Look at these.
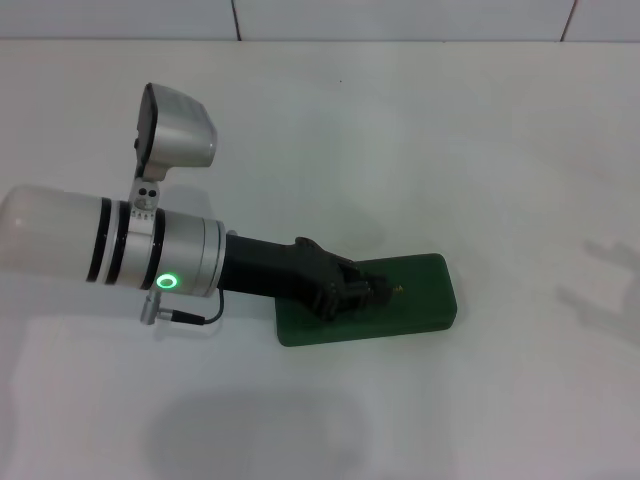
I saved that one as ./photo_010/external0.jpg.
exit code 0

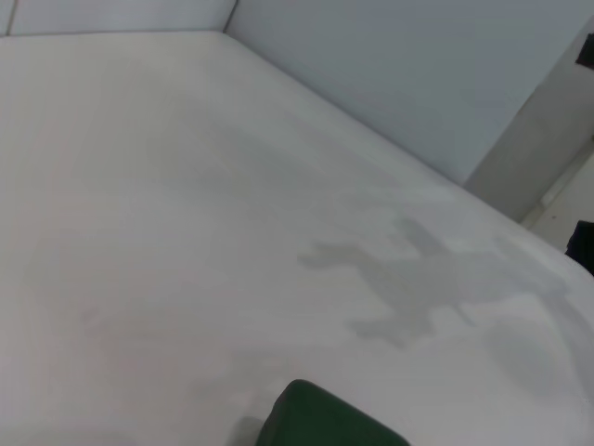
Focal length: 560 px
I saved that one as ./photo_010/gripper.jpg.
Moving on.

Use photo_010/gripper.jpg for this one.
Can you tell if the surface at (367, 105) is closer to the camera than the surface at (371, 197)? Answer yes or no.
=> No
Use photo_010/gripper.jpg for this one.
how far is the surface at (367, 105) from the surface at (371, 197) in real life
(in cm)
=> 23.2 cm
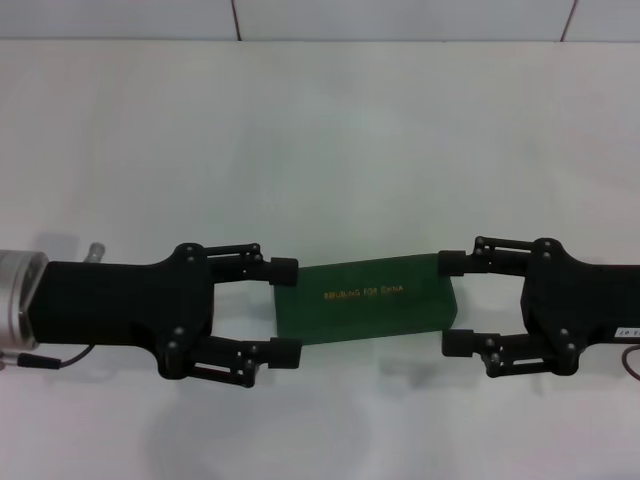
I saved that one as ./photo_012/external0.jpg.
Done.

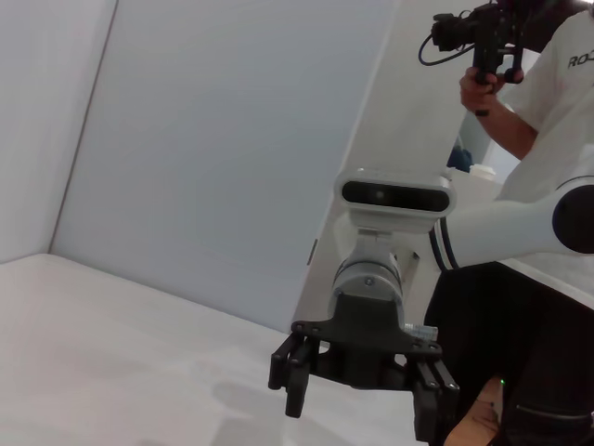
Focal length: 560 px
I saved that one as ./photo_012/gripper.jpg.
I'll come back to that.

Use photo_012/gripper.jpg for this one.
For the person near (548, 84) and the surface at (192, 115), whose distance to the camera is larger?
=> The person near (548, 84)
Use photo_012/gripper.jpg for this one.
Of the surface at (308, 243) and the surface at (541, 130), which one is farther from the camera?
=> The surface at (541, 130)
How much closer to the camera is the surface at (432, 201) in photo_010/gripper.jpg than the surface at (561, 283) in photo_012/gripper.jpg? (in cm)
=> 30.2 cm
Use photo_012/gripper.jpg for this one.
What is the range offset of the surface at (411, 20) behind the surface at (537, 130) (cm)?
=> 64.0 cm
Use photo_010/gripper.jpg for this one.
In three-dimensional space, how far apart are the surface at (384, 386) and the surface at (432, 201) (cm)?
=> 36.6 cm
